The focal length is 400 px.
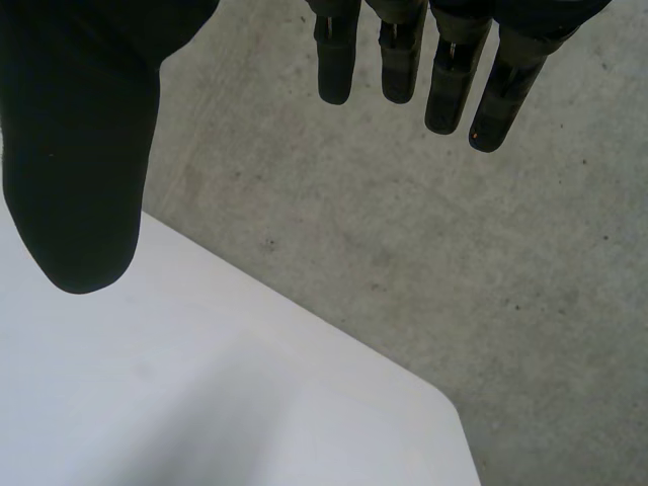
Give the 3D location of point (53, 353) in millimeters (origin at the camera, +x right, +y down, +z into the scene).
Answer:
(-246, 105, 364)

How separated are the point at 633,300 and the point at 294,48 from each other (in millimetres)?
702

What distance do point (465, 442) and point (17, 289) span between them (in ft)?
2.119

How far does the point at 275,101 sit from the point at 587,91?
1.594 ft

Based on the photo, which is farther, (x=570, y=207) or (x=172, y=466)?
(x=570, y=207)

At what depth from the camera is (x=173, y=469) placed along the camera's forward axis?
1.058 feet

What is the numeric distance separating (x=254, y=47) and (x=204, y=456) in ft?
1.934

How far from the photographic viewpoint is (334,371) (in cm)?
60.4

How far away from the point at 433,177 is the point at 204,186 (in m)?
0.401

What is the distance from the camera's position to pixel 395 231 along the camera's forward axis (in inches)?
27.19

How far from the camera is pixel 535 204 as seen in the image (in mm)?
649

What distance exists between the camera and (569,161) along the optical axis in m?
0.627

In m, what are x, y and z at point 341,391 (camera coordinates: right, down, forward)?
(0.030, 0.215, 0.566)

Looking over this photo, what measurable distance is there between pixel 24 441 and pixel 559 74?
2.518 feet

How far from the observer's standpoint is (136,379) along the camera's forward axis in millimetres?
388

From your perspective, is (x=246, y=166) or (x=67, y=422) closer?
(x=67, y=422)

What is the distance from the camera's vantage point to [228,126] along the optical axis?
0.686 metres

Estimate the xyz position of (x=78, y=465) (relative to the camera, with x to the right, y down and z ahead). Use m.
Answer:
(-0.176, 0.164, 0.288)

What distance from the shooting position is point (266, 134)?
681 mm

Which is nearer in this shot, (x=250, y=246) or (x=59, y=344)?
(x=59, y=344)

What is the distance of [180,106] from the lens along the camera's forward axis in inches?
27.10
